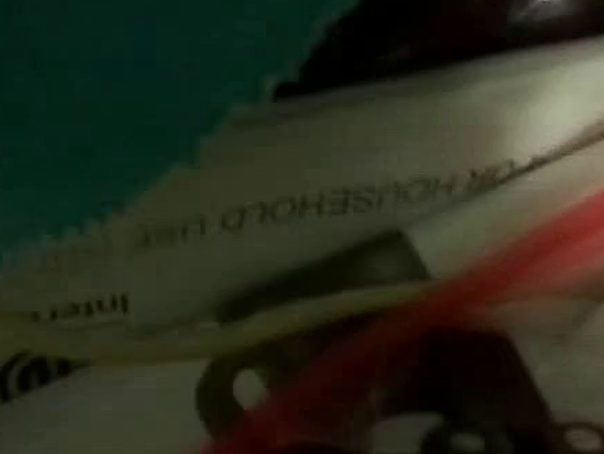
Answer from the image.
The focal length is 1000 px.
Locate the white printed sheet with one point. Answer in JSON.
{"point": [356, 177]}

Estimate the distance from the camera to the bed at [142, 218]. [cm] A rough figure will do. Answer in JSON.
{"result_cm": null}

